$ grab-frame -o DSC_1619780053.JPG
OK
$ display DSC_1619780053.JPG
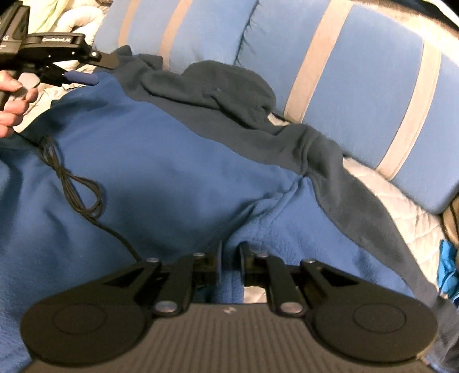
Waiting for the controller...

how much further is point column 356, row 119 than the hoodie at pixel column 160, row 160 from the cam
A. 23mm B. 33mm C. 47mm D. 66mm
D
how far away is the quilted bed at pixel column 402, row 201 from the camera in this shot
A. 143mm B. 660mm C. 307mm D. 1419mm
C
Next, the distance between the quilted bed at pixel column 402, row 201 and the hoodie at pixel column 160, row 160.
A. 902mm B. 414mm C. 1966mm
B
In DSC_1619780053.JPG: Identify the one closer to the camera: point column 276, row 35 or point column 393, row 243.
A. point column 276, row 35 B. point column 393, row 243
B
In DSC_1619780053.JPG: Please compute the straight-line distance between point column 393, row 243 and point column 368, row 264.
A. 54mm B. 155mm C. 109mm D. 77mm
A
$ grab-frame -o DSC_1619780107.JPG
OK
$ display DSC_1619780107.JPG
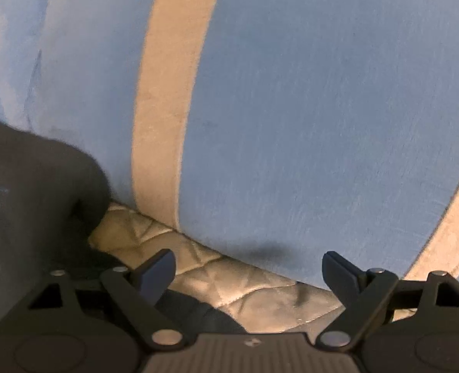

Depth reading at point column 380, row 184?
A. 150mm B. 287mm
A
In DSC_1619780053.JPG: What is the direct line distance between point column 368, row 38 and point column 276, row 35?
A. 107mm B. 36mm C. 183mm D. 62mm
C
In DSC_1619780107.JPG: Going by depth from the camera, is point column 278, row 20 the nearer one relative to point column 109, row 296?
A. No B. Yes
A
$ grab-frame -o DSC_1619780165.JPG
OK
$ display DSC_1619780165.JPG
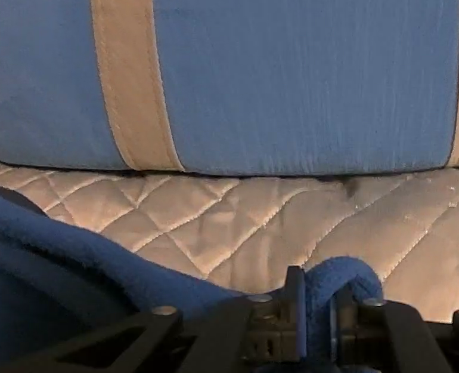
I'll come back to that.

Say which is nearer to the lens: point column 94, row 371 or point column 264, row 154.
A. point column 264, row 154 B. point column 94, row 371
B
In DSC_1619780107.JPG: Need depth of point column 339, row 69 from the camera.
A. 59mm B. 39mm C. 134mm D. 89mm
C
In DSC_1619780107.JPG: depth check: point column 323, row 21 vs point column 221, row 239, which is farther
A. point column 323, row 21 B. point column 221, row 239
B
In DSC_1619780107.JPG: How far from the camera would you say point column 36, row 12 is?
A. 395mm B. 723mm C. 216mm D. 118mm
C
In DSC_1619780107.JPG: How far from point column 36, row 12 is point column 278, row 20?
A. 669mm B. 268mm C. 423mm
B
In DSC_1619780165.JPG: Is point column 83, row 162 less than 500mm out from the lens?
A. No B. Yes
B
